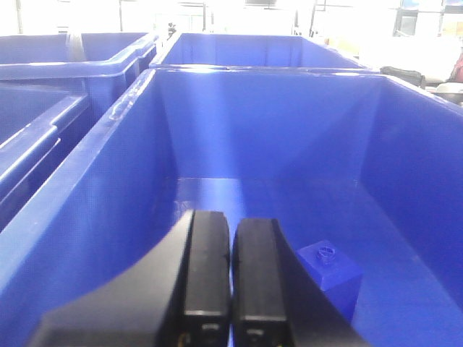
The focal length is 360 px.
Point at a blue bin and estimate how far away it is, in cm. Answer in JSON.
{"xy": [359, 171], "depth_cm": 56.8}
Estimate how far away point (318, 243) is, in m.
0.307
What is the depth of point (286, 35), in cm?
95.6
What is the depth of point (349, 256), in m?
0.407
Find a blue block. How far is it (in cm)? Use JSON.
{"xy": [330, 267], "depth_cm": 28.1}
